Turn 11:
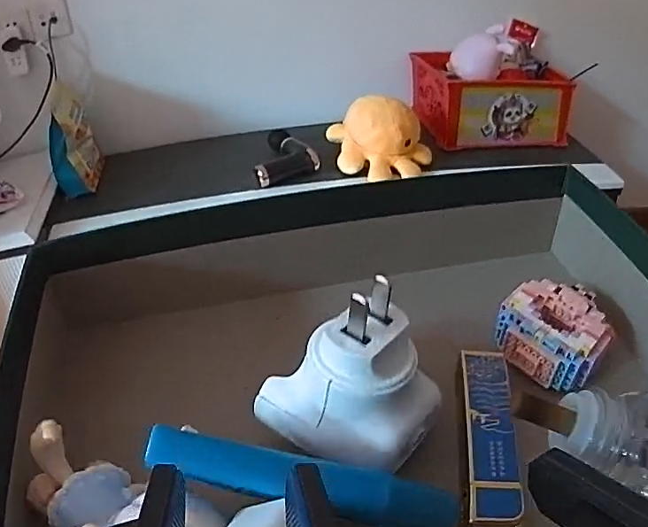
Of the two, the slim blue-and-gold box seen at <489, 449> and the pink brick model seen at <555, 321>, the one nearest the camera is the slim blue-and-gold box.
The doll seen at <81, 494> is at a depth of 14.9 centimeters.
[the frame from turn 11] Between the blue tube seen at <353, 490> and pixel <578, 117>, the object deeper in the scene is pixel <578, 117>.
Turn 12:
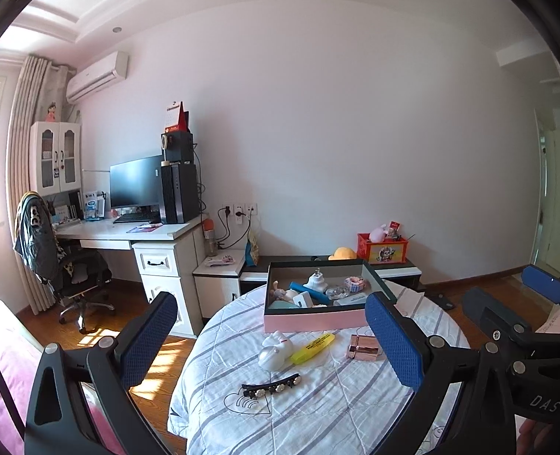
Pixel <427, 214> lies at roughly 156.4 centimeters from the camera.
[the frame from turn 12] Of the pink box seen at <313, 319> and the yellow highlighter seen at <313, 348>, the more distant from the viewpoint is the pink box.
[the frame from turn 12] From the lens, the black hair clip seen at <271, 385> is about 28.3 centimeters away.
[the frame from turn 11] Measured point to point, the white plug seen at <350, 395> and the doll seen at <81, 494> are 9.1 centimeters apart.
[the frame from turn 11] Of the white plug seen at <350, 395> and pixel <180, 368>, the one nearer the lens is the white plug seen at <350, 395>.
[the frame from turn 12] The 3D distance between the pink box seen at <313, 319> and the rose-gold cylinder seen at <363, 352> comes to 12.7 centimeters.
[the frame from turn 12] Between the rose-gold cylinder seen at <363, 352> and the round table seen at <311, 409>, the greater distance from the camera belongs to the rose-gold cylinder.
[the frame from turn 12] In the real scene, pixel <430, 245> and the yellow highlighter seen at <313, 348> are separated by 175.3 centimeters, point to point.
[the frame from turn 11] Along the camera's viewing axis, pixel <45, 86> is 103.9 centimeters out.
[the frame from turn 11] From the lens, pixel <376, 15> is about 114.4 centimeters away.
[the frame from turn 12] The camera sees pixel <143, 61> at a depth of 135.5 centimeters.
